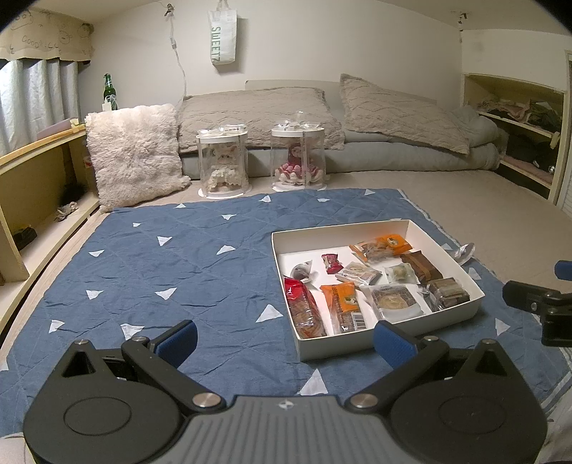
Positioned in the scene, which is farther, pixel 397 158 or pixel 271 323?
pixel 397 158

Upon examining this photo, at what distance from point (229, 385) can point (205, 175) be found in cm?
77.9

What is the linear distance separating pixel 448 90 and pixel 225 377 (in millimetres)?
1978

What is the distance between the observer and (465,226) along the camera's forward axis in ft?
2.237

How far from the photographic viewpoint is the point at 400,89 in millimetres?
1264

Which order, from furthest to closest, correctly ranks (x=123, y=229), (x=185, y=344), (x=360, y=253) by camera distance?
(x=123, y=229), (x=360, y=253), (x=185, y=344)

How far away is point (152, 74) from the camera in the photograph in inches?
40.24

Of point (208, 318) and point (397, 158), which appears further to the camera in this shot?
point (397, 158)

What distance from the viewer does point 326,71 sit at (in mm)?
1178

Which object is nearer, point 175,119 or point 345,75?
point 175,119

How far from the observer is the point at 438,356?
76 millimetres

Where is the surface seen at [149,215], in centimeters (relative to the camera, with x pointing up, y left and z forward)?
(13.2, 40.8, 71.8)

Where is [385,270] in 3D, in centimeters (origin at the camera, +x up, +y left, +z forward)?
(-2.0, -19.1, 48.8)

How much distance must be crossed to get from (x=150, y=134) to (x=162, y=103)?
21.76 inches

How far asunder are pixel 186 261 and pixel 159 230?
0.180 metres

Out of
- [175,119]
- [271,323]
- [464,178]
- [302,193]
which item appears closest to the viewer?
[271,323]

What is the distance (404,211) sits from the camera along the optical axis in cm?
73.2

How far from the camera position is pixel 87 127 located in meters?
0.641

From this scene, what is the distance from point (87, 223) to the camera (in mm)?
690

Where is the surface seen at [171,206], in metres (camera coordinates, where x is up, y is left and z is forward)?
(0.169, 0.363, 0.780)

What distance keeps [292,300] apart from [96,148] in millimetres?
842

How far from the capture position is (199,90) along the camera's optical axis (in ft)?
3.738

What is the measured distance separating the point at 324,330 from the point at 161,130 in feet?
2.961
